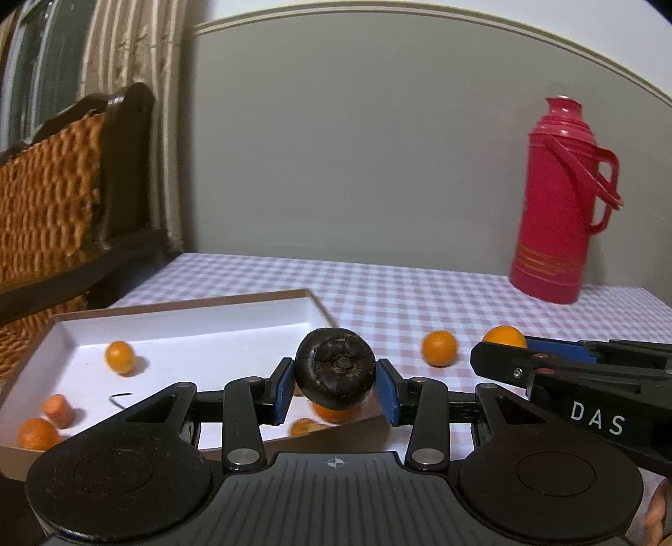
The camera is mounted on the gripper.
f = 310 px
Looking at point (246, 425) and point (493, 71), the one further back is point (493, 71).
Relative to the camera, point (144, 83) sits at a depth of 0.462 m.
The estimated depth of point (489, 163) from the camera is 0.523 m.
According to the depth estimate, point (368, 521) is 0.043 m from the camera.
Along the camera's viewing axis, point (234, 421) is 0.076 m out.
